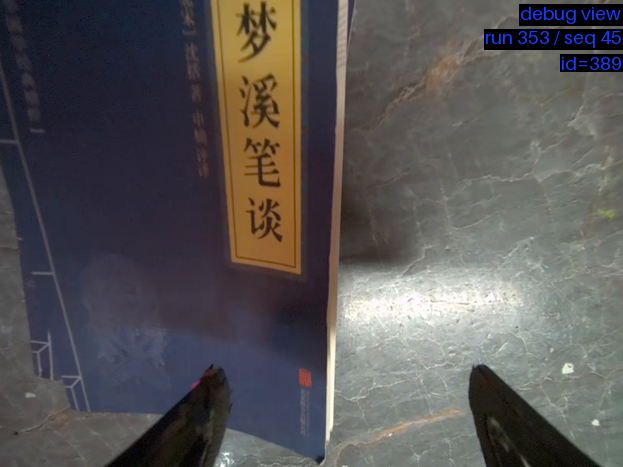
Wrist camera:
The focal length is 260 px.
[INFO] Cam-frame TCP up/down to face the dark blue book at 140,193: up
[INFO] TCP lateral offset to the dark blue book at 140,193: 3 inches to the left
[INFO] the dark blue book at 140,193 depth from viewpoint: 4 inches
